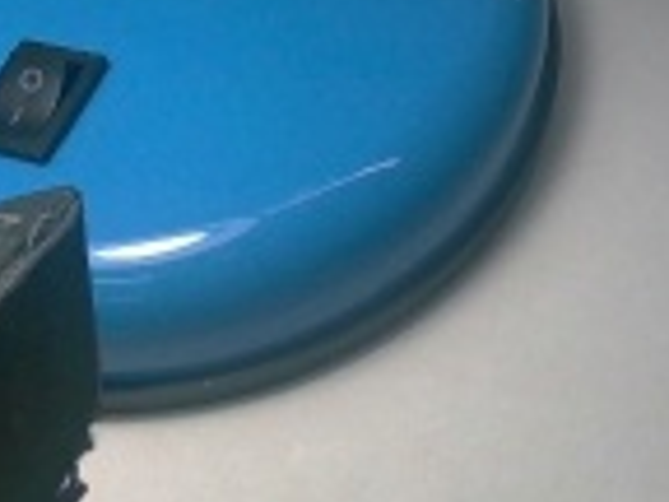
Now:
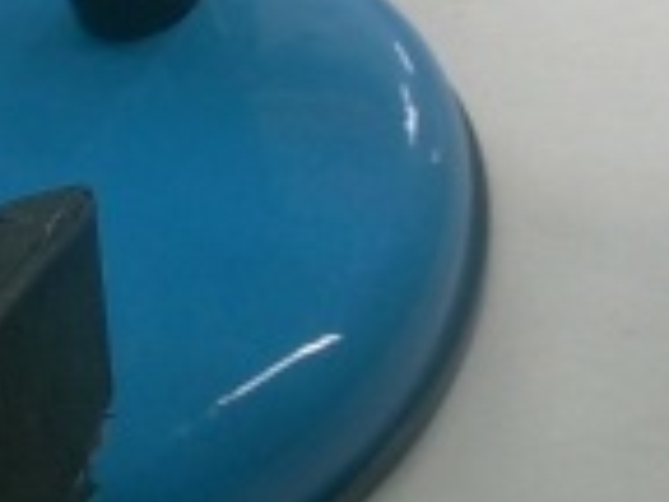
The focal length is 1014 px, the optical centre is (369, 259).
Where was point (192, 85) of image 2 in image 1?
out of view
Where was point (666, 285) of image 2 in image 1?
out of view
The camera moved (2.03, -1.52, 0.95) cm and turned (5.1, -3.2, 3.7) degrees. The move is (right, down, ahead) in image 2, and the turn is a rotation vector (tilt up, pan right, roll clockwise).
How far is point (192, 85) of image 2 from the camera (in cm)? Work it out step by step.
Same point in image 1: out of view, so can't triangulate
Depth ~ 16.7 cm
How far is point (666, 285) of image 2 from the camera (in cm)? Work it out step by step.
Same point in image 1: out of view, so can't triangulate
Depth ~ 16.1 cm
